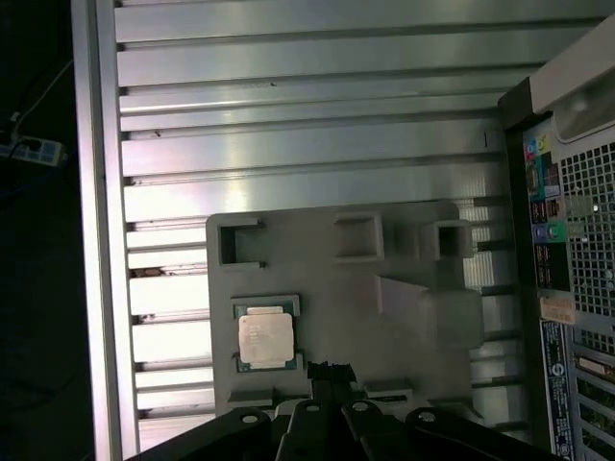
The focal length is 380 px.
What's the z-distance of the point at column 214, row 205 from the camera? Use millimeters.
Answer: about 326 mm
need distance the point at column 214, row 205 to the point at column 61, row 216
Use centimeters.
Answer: about 102.8 cm
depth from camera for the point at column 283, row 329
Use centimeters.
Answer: about 30.4 cm
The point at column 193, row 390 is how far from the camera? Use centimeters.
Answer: about 32.1 cm
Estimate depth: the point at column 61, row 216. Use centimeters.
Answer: about 112.1 cm
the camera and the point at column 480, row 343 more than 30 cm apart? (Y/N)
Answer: N
